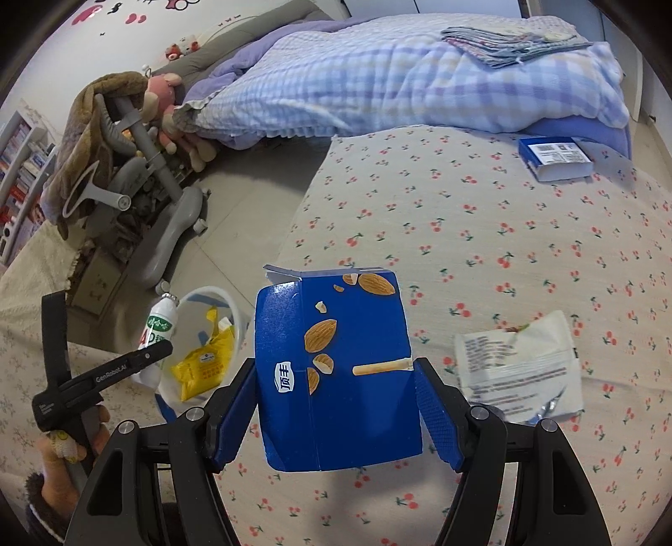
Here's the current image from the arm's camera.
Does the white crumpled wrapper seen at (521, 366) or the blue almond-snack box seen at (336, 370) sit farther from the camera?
the white crumpled wrapper
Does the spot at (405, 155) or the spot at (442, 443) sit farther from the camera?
the spot at (405, 155)
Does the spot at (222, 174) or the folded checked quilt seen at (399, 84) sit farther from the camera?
the spot at (222, 174)
